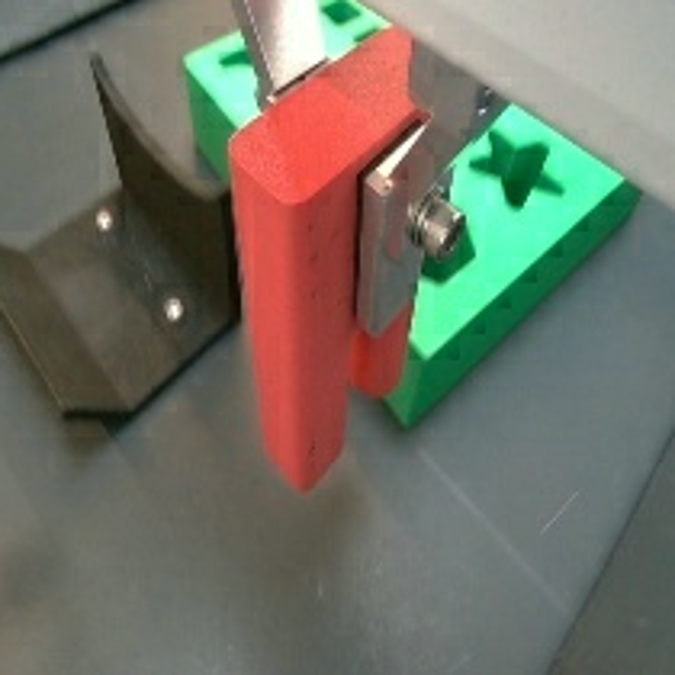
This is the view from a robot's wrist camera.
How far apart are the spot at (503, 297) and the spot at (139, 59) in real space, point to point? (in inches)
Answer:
roughly 13.2 in
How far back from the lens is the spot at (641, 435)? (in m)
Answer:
roughly 0.280 m
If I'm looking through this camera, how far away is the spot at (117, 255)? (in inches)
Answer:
roughly 12.1 in
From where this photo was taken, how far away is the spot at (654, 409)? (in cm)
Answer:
roughly 28.9 cm
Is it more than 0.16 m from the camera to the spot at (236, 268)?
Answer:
yes
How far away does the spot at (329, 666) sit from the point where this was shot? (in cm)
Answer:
roughly 21.4 cm
